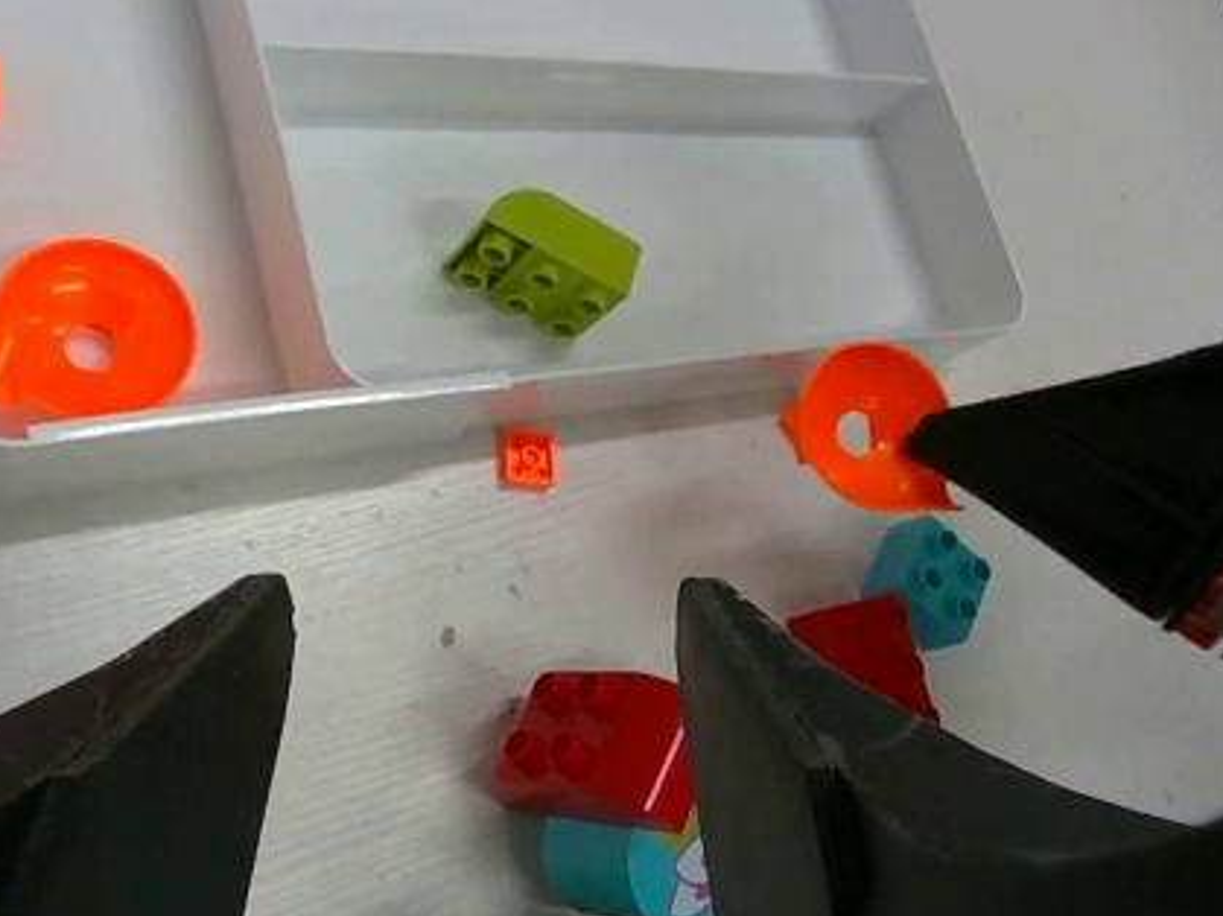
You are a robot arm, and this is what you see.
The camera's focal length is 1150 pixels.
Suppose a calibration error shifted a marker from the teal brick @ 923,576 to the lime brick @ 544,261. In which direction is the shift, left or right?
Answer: Left.
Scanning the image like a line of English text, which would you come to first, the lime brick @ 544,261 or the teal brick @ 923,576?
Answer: The lime brick.
